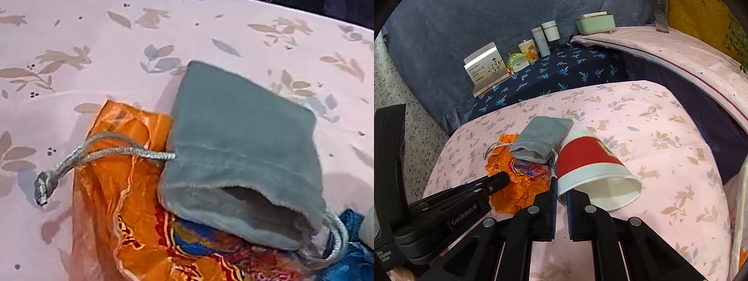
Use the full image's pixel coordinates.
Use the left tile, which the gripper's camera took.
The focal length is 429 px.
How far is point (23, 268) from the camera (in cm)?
15.1
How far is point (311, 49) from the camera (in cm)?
26.9
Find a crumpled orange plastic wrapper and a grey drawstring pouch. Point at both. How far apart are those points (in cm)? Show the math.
Crumpled orange plastic wrapper: pixel (190, 259), depth ≈ 13.2 cm
Grey drawstring pouch: pixel (239, 153), depth ≈ 16.5 cm
Gap across the image ≈ 4.0 cm
Depth gap = 16.5 − 13.2 = 3.3 cm
Distance = √(gap across the image² + depth gap²) = √(4.0² + 3.3²) = 5.2 cm
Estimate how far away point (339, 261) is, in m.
0.174
